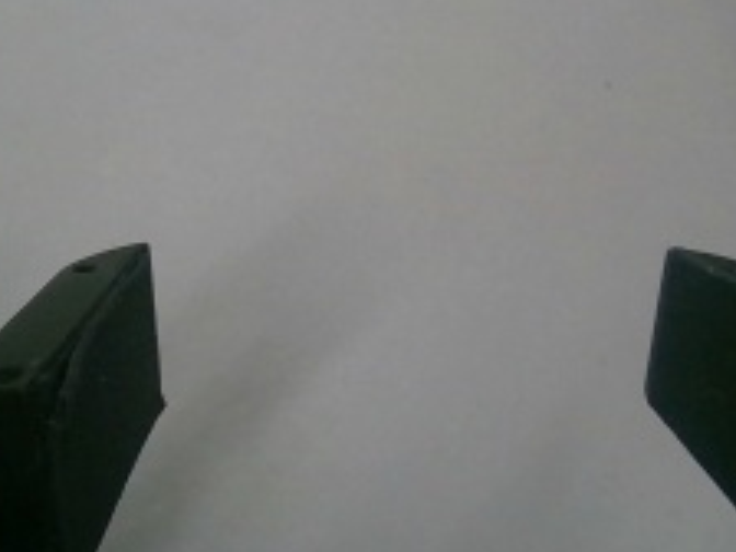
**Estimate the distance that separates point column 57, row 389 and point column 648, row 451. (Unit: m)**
About 0.158m

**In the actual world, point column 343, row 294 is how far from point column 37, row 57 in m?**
About 0.092m

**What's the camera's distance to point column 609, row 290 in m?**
About 0.200m

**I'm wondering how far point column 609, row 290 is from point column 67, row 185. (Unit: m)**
About 0.143m

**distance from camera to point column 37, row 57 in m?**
About 0.165m

